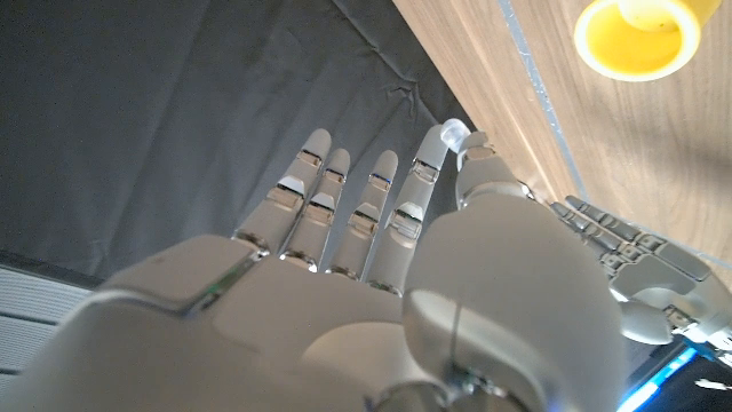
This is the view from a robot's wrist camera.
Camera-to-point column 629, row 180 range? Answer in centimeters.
43.6 centimetres
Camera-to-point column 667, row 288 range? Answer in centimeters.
30.0 centimetres
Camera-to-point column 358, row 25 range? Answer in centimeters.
52.2 centimetres
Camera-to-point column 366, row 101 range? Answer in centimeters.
59.1 centimetres
